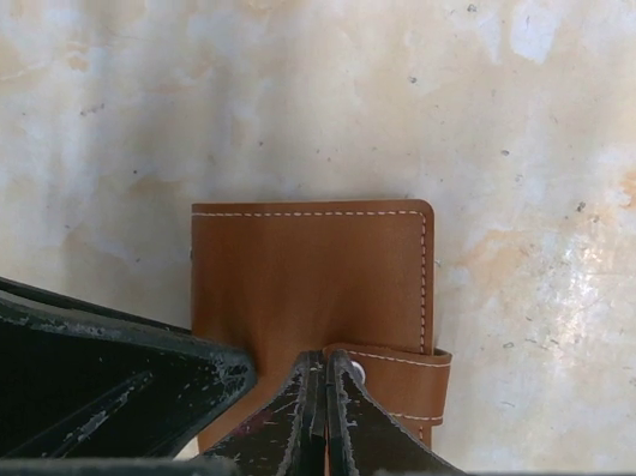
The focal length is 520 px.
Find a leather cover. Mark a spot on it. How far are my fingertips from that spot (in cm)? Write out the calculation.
Where the fingertips would meet: pixel (324, 362), depth ≈ 14.9 cm
Leather cover: pixel (311, 276), depth ≈ 15.4 cm
Ahead = object depth - fingertip depth = 15.4 - 14.9 = 0.5 cm
Right of the fingertips ≈ -0.4 cm
Down from the fingertips ≈ -2.5 cm
Total distance = √(ahead² + right² + down²) = √(0.5² + (-0.4)² + (-2.5)²) = 2.6 cm
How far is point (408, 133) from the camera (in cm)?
16.1
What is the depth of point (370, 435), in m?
0.086
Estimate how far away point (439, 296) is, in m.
0.168
